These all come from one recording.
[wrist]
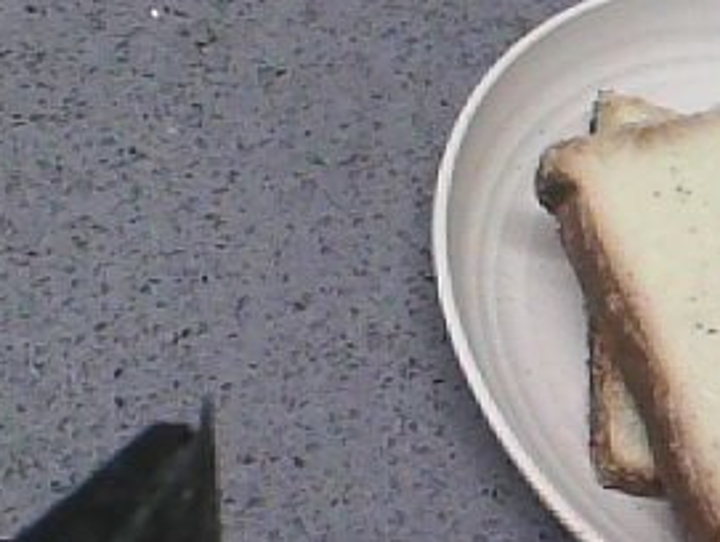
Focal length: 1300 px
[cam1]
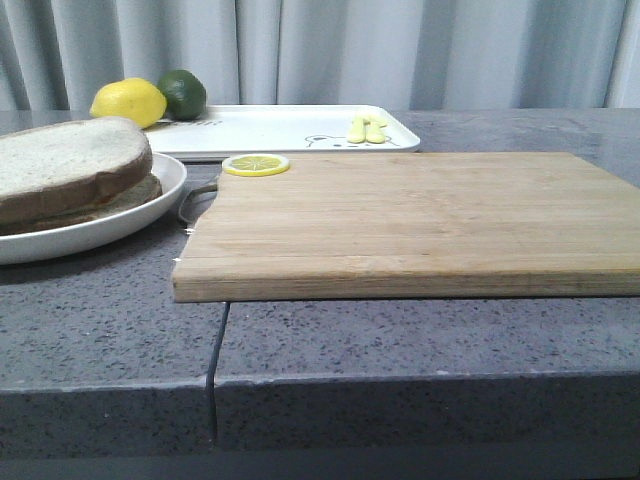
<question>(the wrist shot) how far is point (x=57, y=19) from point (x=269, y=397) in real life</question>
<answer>Around 12.3 cm, point to point.</answer>
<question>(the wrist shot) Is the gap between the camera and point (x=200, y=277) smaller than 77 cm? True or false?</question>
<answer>true</answer>
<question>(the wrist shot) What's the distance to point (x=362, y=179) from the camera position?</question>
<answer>Maybe 33.6 cm.</answer>
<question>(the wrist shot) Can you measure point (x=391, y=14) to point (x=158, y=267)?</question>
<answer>Best guess: 10.6 cm.</answer>
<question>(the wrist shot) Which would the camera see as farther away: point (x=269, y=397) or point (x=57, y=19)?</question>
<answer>Point (x=57, y=19) is the farther one.</answer>
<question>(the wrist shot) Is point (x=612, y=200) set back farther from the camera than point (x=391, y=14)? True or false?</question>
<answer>false</answer>
